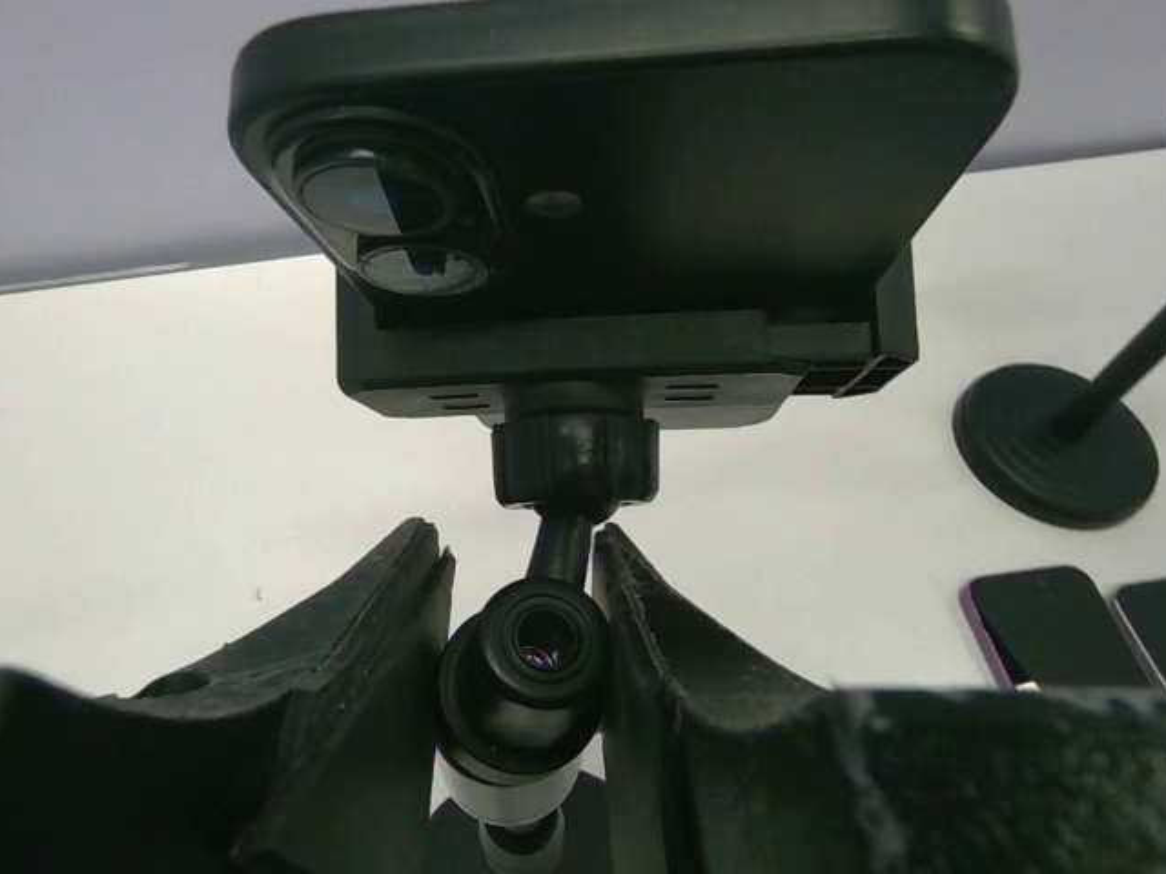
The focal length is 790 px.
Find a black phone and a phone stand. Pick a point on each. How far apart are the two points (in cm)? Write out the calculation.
Black phone: pixel (547, 162), depth ~ 8.5 cm
Phone stand: pixel (1057, 447), depth ~ 45.1 cm
Gap in the image plane ~ 29.7 cm
Depth gap = 45.1 - 8.5 = 36.6 cm
Total distance = sqrt(gap in the image plane**2 + depth gap**2) = sqrt(29.7**2 + 36.6**2) = 47.1 cm
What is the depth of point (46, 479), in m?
0.421
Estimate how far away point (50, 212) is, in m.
0.479
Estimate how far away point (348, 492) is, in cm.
42.7
